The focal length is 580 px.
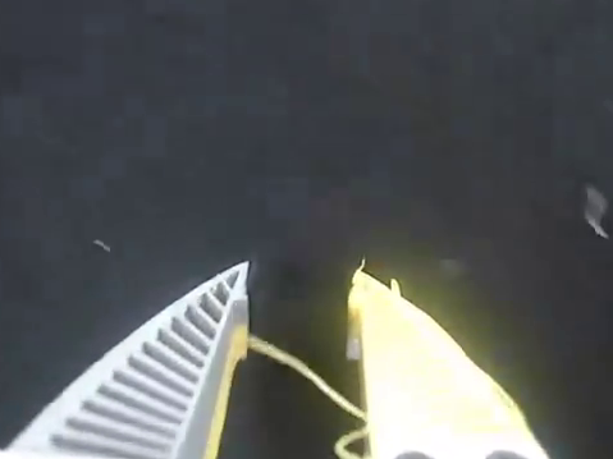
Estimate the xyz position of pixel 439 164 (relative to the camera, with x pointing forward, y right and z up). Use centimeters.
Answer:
(13.0, 3.0, 1.5)

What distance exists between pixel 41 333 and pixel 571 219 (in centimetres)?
12.6

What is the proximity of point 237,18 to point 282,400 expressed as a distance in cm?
9.0

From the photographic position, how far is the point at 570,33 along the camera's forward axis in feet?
0.410

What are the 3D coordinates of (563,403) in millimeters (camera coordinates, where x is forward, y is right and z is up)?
(128, 55, -37)

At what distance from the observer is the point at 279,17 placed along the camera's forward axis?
133 mm

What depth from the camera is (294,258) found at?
0.445ft

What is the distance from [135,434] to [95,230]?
0.223 ft

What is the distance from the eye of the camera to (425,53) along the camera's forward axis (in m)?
0.130

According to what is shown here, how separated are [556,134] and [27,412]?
0.140 m

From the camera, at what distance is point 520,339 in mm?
129

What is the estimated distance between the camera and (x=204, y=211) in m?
0.138

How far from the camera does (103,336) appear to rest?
14.3 cm

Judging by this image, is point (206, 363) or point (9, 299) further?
point (9, 299)

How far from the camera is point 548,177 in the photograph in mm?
127

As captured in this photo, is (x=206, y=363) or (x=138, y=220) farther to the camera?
(x=138, y=220)

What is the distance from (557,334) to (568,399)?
0.014m

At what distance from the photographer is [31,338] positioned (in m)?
0.145

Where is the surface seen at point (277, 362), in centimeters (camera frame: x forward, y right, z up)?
(13.8, -0.7, -3.1)

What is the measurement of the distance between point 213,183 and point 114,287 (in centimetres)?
3.5
